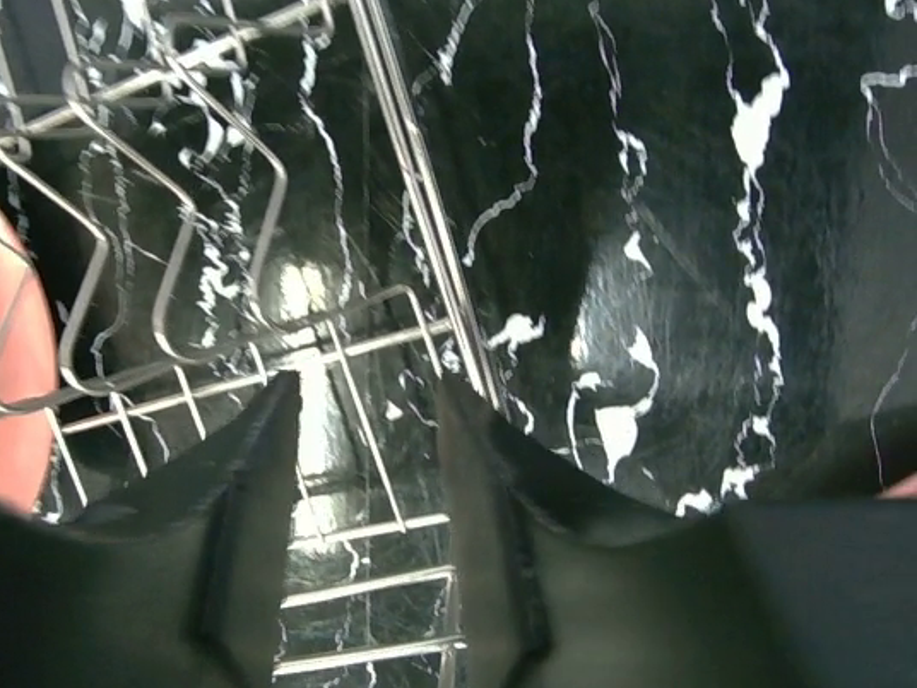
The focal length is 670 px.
Relative to the end effector, the rack at pixel (11, 122) falls on the left.
The rack at pixel (11, 122) sits 270 mm from the camera.
